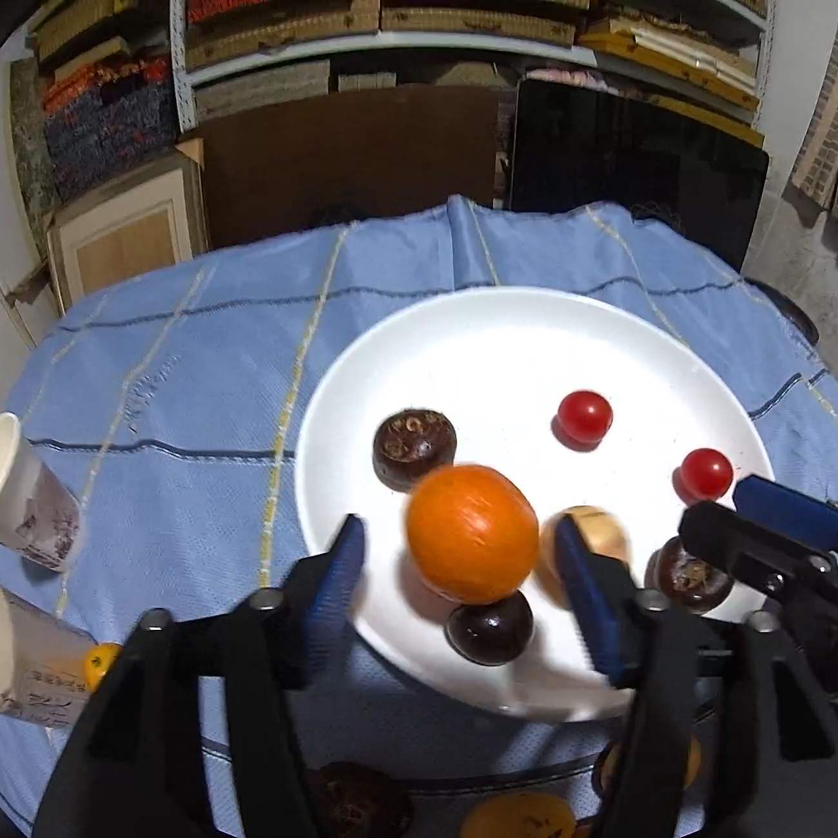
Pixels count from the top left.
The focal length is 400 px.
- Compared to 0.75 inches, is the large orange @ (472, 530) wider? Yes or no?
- yes
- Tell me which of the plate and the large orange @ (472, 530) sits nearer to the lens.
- the large orange
